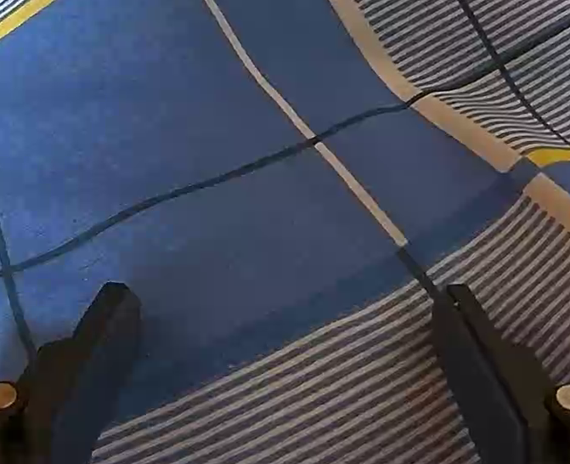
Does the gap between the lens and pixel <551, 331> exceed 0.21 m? No
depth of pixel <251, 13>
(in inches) 6.8 in
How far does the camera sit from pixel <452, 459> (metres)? 0.105 m
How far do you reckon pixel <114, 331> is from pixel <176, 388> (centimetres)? 2.4 cm
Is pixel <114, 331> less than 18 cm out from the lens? Yes
